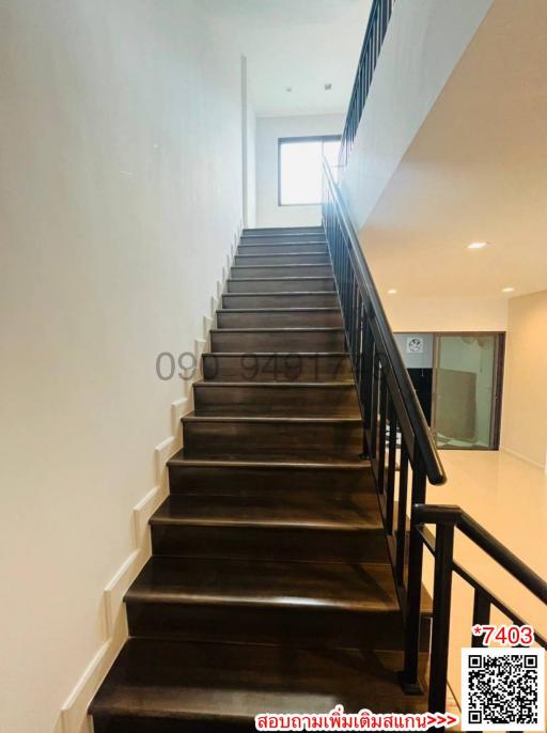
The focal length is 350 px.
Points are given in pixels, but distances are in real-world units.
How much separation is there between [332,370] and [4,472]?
2.00 metres

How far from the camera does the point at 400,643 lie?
1386 millimetres

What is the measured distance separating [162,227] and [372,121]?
5.32ft

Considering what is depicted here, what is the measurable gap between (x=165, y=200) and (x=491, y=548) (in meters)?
2.22

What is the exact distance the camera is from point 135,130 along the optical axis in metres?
1.65

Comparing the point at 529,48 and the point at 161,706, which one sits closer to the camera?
the point at 529,48

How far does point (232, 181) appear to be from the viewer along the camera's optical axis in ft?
14.0

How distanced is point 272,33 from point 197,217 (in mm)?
3464

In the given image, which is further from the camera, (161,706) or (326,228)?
(326,228)

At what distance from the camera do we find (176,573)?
5.25 ft

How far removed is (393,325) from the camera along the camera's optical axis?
626 centimetres

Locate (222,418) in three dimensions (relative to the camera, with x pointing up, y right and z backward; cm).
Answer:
(-33, -33, -221)

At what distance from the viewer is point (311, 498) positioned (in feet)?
6.19

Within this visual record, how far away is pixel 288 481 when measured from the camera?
1.93m

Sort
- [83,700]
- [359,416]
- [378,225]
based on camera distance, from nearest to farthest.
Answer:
[83,700]
[359,416]
[378,225]

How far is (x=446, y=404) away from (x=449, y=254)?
372 cm

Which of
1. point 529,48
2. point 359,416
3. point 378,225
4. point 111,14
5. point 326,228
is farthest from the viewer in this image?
point 326,228

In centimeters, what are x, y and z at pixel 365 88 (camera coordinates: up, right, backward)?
(221, 73, -274)

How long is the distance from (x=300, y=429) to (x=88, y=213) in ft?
5.06

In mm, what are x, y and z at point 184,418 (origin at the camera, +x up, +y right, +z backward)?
(-331, -570, -2205)

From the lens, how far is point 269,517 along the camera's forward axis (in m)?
1.73

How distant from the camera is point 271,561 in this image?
167 cm

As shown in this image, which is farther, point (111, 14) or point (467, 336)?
point (467, 336)
